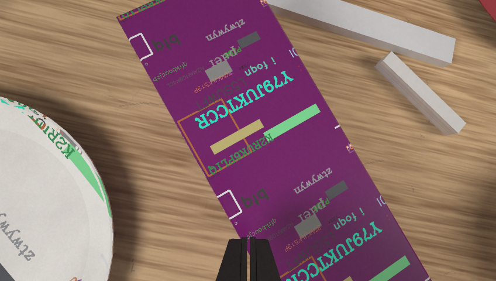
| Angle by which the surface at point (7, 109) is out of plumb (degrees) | 50 |
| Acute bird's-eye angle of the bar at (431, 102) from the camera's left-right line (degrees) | 43 |
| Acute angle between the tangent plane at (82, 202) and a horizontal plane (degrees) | 2 |
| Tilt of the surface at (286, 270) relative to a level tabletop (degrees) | 0 |
